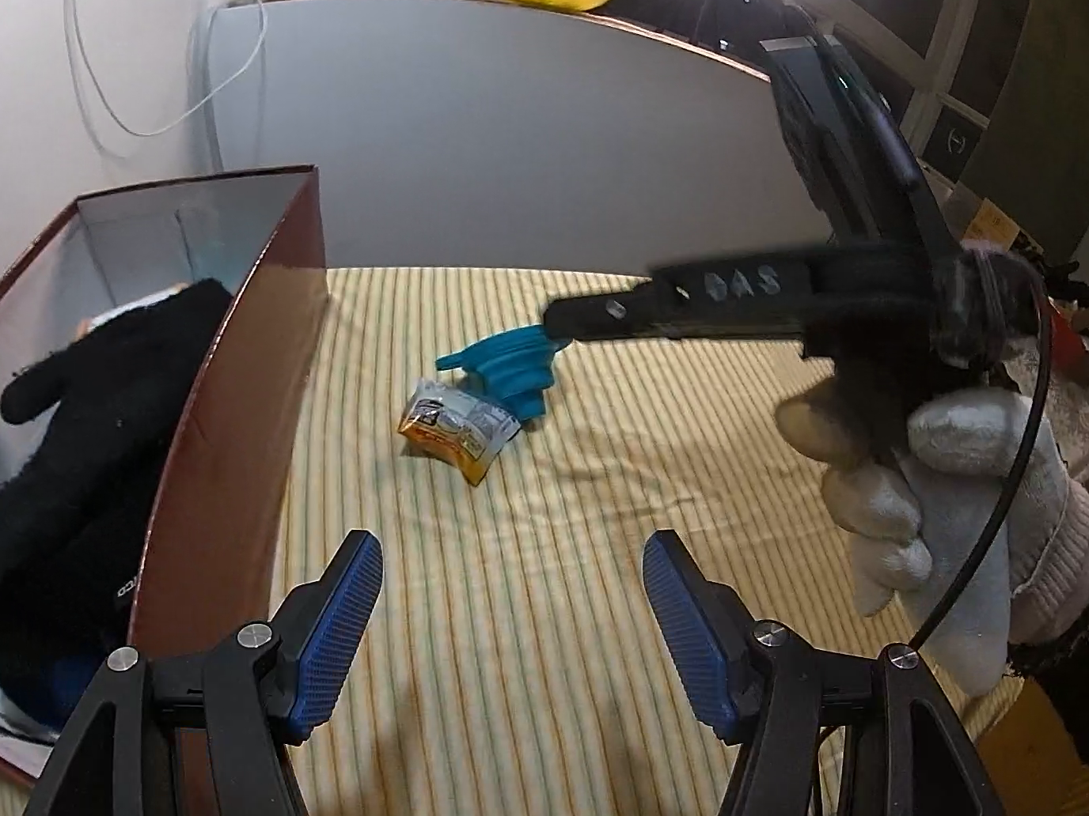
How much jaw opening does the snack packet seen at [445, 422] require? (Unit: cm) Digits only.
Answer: 5.3
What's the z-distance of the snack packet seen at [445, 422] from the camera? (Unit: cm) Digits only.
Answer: 24.3
